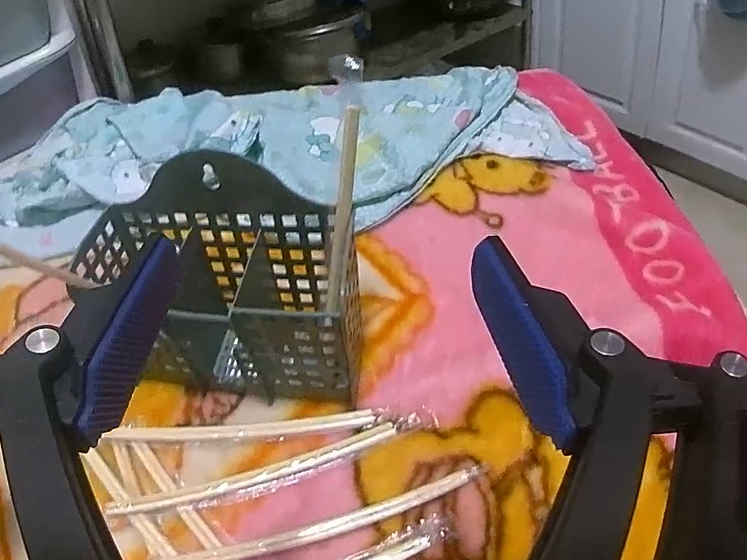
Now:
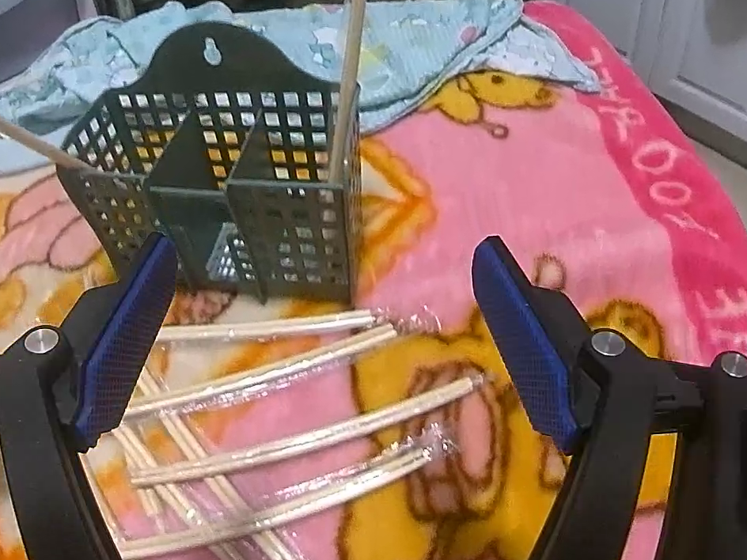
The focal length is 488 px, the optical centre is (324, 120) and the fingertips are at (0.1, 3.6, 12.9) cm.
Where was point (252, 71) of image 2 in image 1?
[249, 195]
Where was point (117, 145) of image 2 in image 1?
[123, 257]
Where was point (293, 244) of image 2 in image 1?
[293, 348]
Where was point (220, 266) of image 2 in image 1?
[227, 367]
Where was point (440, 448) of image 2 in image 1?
[438, 535]
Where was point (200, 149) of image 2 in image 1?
[203, 264]
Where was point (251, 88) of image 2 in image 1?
[250, 211]
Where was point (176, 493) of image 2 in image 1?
out of view
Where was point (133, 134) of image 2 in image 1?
[138, 245]
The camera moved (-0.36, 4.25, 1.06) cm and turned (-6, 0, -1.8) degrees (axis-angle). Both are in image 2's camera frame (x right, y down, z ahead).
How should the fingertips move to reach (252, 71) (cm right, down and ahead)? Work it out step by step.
Match in image 1: (249, 195)
Lens distortion: small
Without the rotation = (249, 195) rotated by (6, 0, 1.8) degrees = (248, 141)
Shift in y = 141 - 71 = 70 px
Pixels from centre = 141 - 120 = 21 px
Depth = (focal length * move down - pixels from centre * move ahead) / shift = (488 * 4.25 - 21 * 1.06) / 70 = (2074 - 22.26) / 70 = 2051.74 / 70 = 29.3 cm
Right of the camera = (x - centre x) * depth / focal length = (252 - 324) * 29.3 / 488 = -4.3 cm
Down from the camera = (y - centre y) * depth / focal length = (71 - 120) * 29.3 / 488 = -2.9 cm
From the fingertips = (right, down, depth) - fingertips = (-4.3, -2.9, 29.3) - (0.1, 3.6, 12.9) = (-4.4, -6.5, 16.4) cm
Between the fingers? no
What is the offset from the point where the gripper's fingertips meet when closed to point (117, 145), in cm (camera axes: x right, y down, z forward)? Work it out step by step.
Match in image 1: (123, 257)
Lens distortion: too large to triangulate
Depth ≈ 32.8 cm
Right of the camera ≈ -14.9 cm
Down from the camera ≈ 1.8 cm
From the fingertips = (right, down, depth) - fingertips = (-14.9, 1.8, 32.8) - (0.1, 3.6, 12.9) = (-15.0, -1.8, 19.9) cm
Between the fingers? no
